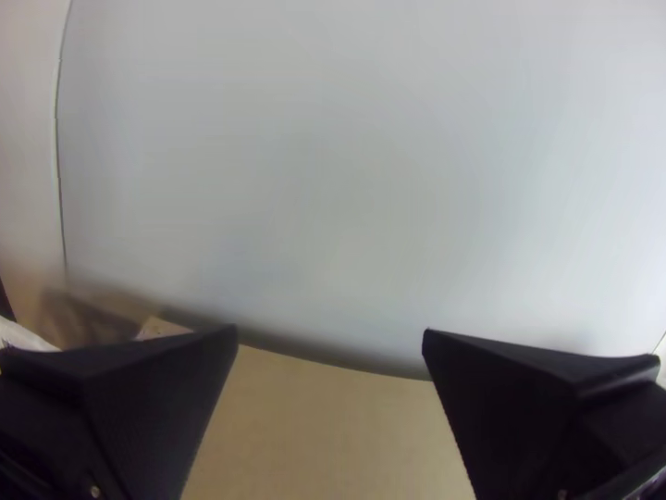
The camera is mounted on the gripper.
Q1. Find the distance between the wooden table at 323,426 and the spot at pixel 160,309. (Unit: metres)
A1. 0.445 m

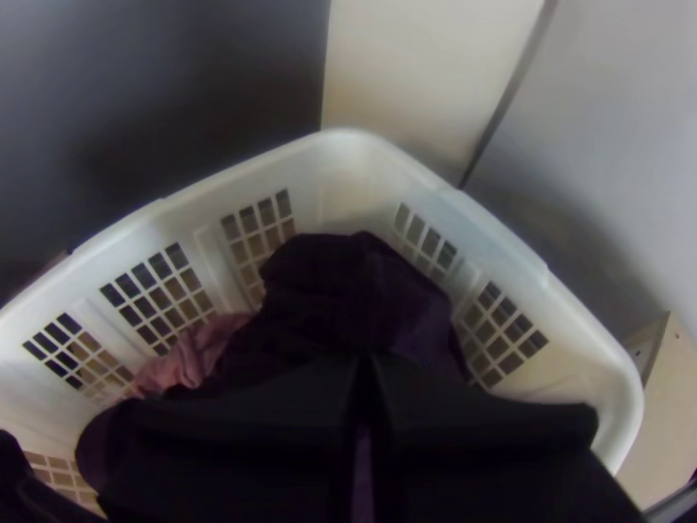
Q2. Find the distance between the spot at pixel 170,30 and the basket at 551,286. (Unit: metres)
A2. 0.872 m

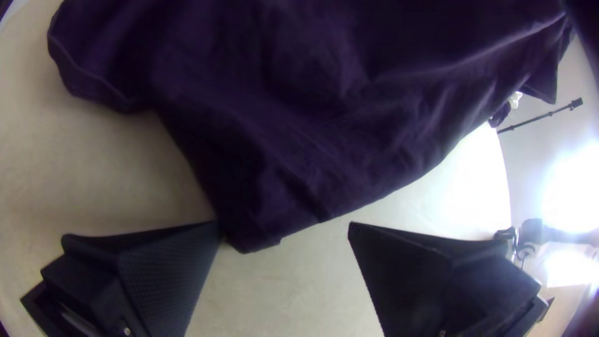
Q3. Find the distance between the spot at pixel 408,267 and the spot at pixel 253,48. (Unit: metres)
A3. 0.136 m

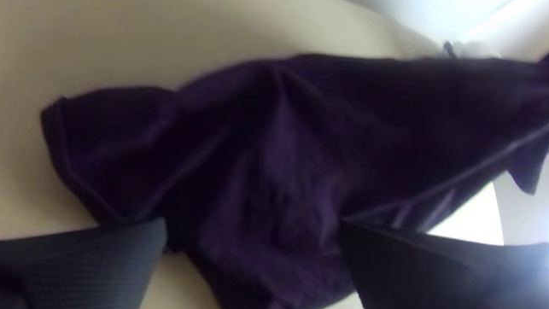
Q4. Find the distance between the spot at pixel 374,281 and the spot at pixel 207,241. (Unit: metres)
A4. 0.167 m

